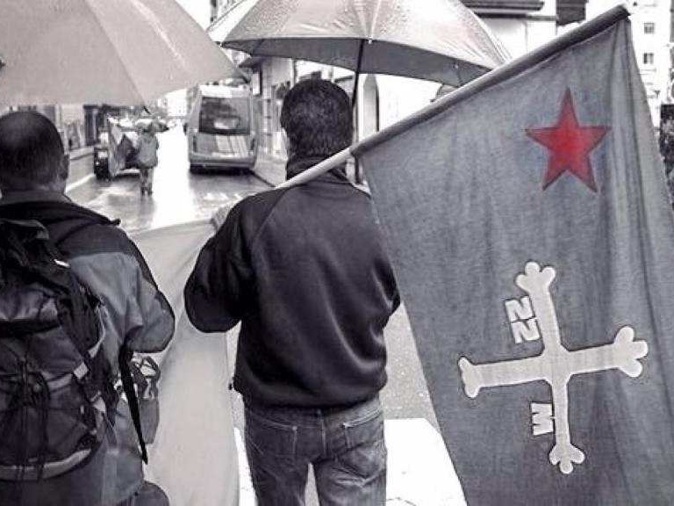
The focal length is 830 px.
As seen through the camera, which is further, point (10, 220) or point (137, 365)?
point (137, 365)

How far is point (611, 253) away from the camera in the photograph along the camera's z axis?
6.36 feet

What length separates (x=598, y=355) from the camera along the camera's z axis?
196 centimetres

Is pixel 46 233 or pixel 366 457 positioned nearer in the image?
pixel 46 233

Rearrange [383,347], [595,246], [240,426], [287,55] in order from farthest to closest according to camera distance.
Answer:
1. [240,426]
2. [287,55]
3. [383,347]
4. [595,246]

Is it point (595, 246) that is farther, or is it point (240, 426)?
point (240, 426)

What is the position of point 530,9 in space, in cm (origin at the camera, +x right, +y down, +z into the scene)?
(450, -566, 1936)

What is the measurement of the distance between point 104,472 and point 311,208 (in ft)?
2.91

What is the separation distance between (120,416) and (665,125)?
55.8 feet

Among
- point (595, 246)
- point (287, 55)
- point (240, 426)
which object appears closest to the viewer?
point (595, 246)

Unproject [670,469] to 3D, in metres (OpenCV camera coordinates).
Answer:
(0.80, 0.52, 2.00)

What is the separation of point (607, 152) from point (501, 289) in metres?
0.40

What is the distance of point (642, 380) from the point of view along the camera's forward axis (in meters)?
1.96

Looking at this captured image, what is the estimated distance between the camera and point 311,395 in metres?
2.39

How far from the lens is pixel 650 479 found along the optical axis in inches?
79.0

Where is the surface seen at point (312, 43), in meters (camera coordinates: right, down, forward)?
(-0.12, -1.03, 4.09)

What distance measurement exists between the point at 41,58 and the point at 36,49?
0.02m

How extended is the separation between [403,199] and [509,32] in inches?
745

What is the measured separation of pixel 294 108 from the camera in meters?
2.48

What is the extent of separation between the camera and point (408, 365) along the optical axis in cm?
698

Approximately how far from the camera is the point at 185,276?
121 inches

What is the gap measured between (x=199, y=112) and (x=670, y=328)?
27419 millimetres

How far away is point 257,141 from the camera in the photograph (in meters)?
30.1
